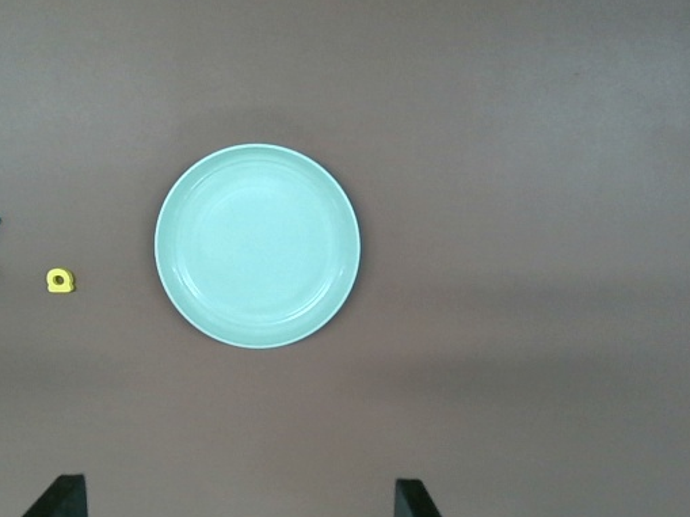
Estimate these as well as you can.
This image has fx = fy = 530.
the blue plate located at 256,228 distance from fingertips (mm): 382
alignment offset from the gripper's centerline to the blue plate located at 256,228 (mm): 9 to the left, 88 up
